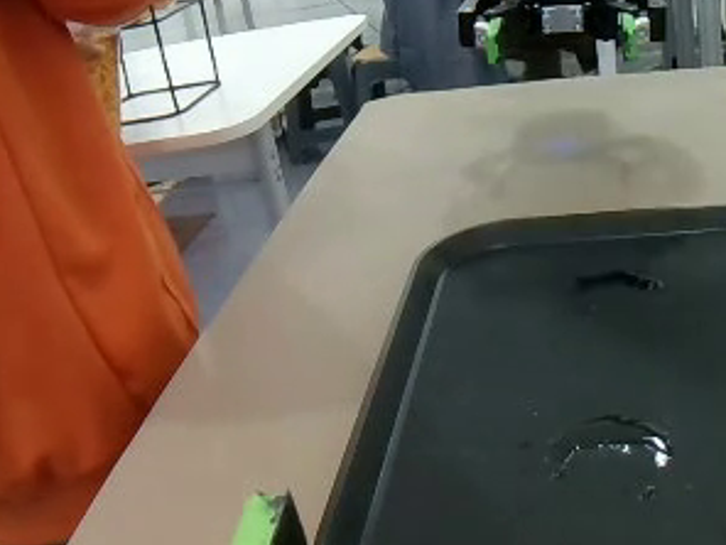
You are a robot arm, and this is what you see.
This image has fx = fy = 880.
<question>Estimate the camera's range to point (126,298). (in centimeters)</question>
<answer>about 52.1cm</answer>
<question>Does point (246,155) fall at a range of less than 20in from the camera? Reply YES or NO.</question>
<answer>NO</answer>
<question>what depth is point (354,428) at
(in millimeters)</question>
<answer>about 414mm</answer>
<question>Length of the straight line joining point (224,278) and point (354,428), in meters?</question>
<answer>about 2.385m</answer>
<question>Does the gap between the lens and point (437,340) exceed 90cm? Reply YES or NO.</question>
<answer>NO</answer>
